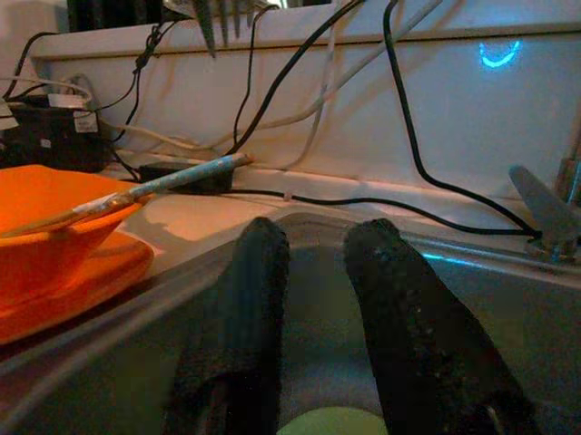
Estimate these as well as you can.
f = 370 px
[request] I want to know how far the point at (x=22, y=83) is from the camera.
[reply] About 68.2 cm.
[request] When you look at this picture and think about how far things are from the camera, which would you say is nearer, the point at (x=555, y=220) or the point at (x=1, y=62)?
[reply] The point at (x=555, y=220).
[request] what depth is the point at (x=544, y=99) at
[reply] I'd say 33.4 cm.
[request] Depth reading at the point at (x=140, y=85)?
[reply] It's roughly 59.2 cm from the lens.
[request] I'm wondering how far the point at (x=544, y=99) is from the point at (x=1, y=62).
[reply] About 85.5 cm apart.
